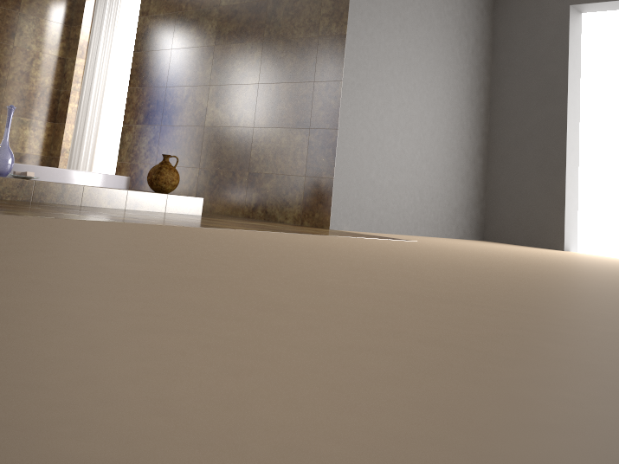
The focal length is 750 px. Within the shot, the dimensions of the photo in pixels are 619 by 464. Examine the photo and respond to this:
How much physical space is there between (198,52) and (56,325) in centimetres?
590

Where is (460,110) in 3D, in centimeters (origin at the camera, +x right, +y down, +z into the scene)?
(137, -109, 681)

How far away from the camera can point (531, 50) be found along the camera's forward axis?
6.98 meters

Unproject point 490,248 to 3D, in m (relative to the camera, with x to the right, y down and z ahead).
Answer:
(1.24, 0.09, 5.41)

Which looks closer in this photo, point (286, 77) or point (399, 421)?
point (399, 421)

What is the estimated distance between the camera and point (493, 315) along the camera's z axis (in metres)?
1.46

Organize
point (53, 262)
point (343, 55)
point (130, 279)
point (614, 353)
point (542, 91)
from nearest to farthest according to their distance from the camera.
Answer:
point (614, 353)
point (130, 279)
point (53, 262)
point (343, 55)
point (542, 91)

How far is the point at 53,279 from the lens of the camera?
1239mm

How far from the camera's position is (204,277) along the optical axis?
152cm

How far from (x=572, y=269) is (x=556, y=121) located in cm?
360

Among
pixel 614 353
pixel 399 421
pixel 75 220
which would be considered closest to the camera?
pixel 399 421

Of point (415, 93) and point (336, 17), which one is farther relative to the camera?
point (415, 93)

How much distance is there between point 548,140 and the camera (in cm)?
689

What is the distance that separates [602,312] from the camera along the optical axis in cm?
174

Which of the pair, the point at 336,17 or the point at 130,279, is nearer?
the point at 130,279

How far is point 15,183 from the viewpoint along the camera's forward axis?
4235 millimetres

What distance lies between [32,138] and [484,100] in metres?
4.61

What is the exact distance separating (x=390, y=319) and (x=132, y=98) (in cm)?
625

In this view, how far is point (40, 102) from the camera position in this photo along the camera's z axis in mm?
7708

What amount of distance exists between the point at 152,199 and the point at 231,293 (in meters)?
3.80

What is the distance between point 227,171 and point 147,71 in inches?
60.1

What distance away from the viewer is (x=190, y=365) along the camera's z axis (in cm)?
76

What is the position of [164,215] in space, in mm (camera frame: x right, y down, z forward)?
(-880, -100, 4619)
